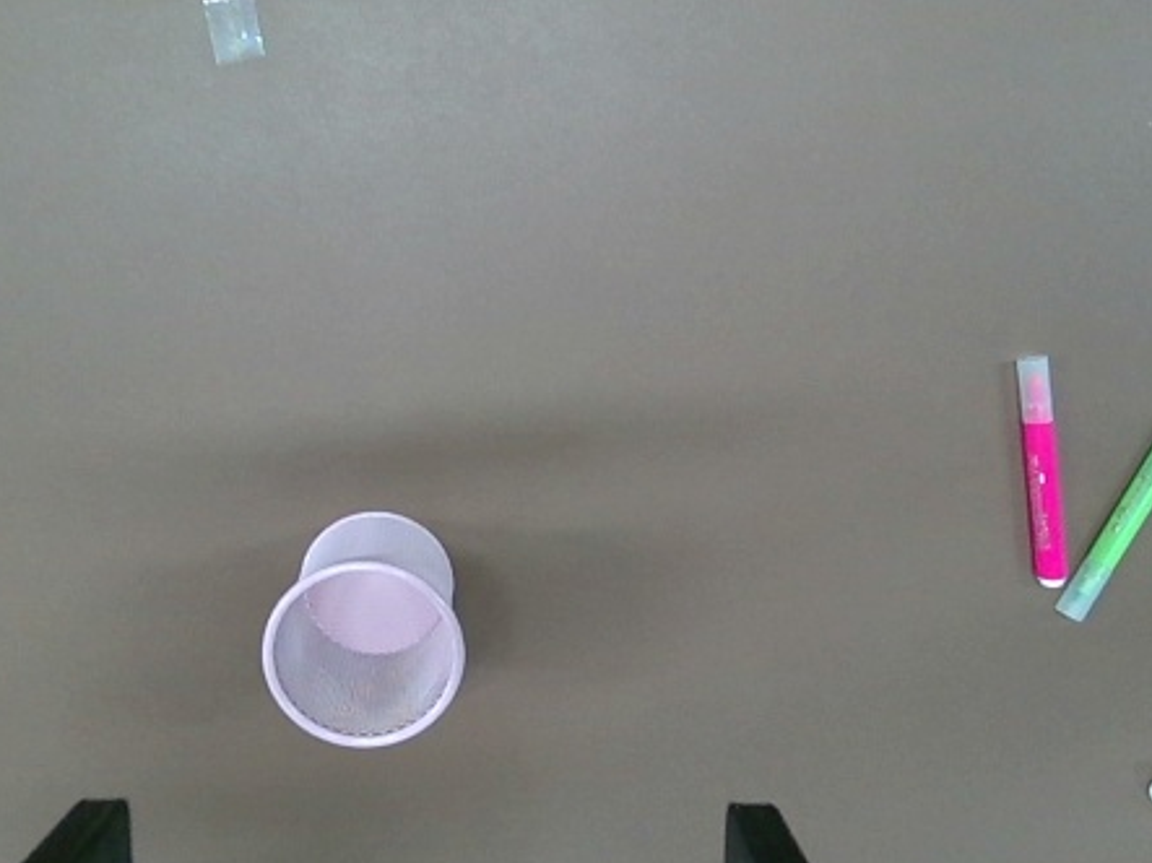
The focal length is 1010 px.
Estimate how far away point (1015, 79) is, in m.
0.503
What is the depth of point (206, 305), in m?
0.508
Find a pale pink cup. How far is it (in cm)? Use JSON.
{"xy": [362, 645], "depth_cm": 53.7}
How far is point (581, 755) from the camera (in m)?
0.572
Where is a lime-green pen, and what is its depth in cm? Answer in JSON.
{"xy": [1135, 518], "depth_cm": 54.0}
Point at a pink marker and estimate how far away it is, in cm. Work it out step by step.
Pixel: (1041, 474)
Opposite edges: (1031, 356), (1052, 586)
Size in pixels = sqrt((1052 - 1031)**2 + (586 - 356)**2) = 231 px
Actual size ~ 13.0 cm
Distance from the camera = focal length * actual size / size in pixels = 1010 * 13.0 / 231 = 56.8 cm
